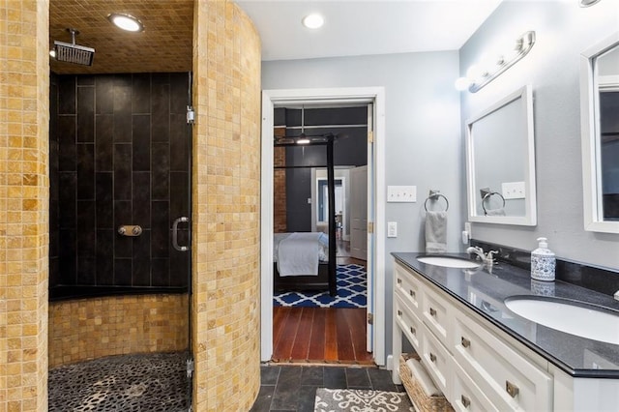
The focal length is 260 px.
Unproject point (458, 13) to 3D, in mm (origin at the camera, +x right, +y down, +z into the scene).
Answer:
(929, -1200, 1625)

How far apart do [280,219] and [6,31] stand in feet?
15.4

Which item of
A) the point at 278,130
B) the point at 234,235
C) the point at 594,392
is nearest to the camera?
the point at 594,392

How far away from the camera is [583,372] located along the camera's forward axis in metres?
0.55

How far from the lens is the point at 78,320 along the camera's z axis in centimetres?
201

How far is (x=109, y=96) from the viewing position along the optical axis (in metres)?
2.24

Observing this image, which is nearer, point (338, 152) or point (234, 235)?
point (234, 235)

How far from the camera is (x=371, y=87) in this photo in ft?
6.65

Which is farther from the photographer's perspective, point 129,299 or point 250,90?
point 129,299

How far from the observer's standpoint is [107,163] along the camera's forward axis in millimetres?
2252

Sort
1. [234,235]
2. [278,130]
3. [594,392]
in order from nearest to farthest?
[594,392], [234,235], [278,130]

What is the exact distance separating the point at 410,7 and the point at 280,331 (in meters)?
2.75

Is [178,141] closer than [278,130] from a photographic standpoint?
Yes

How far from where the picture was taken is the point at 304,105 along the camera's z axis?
2.31m

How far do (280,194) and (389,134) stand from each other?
3.79 metres

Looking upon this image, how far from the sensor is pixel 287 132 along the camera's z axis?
18.4 feet

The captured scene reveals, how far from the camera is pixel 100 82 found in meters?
2.23

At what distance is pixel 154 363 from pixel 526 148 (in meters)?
2.85

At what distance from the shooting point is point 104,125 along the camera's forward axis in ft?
7.36

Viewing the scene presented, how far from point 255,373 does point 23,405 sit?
1067 mm

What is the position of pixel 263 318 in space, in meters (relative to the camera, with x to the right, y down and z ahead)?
(-0.36, 0.89, 2.06)

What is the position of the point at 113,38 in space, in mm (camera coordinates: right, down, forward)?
(-1321, -1132, 1763)

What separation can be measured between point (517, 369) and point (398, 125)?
1.69 m
